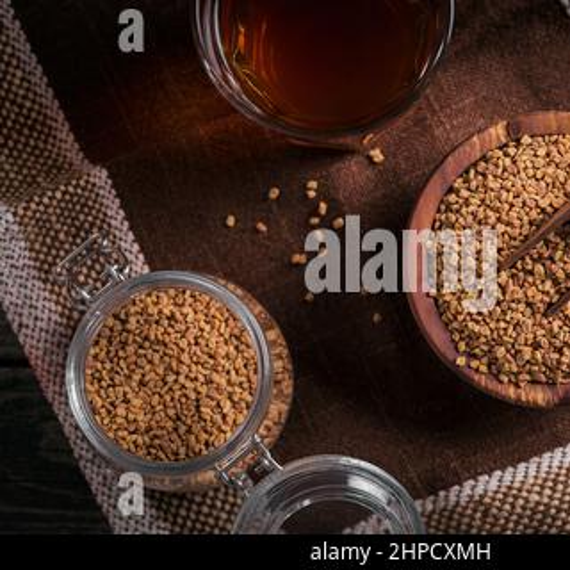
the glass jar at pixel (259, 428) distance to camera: 50.7 cm
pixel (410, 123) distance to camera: 52.7 cm
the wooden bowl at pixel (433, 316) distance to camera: 50.0 cm
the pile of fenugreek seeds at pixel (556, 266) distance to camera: 49.6 cm
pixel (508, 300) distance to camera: 49.8 cm
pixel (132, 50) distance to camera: 52.7 cm
